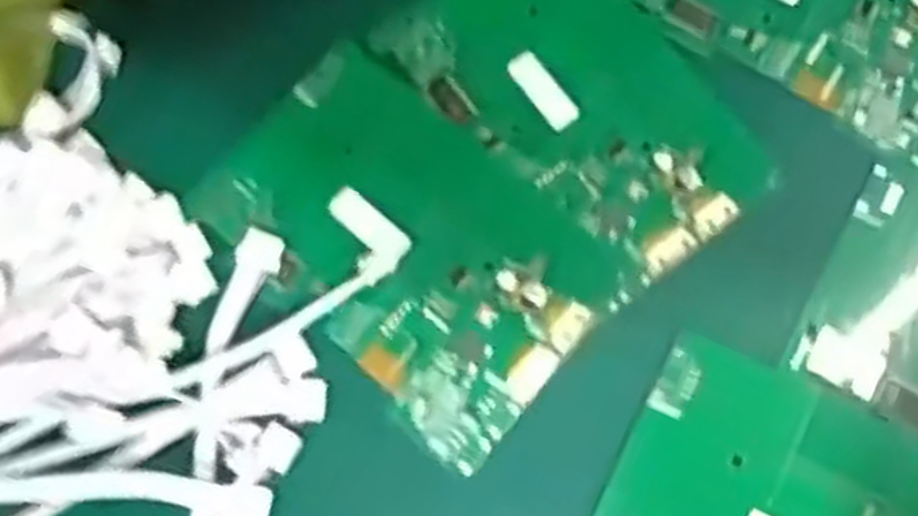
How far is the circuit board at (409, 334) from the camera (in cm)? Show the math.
Endpoints: (268, 117), (549, 383)
Real span ≈ 12.4 cm
Apparent span = √((549 − 268)² + (383 − 117)²) = 387 px
Focal length ≈ 1050 px
Depth = focal length × real span ÷ apparent span = 1050 × 12.4 ÷ 387 = 33.6 cm
